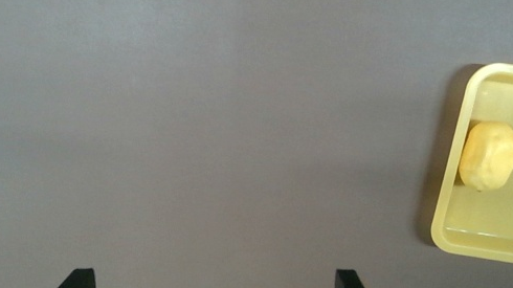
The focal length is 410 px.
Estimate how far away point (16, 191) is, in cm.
63.9
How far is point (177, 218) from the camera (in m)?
0.617
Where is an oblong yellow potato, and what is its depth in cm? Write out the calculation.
Location: (491, 151)
Edge pixels: (478, 190), (500, 122)
Span in the image = sqrt((500 - 478)^2 + (190 - 122)^2) = 71 px
Physical span: about 9.0 cm
Distance = focal length * physical span / span in the image = 410 * 9.0 / 71 = 52.0 cm
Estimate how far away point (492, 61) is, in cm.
52.1
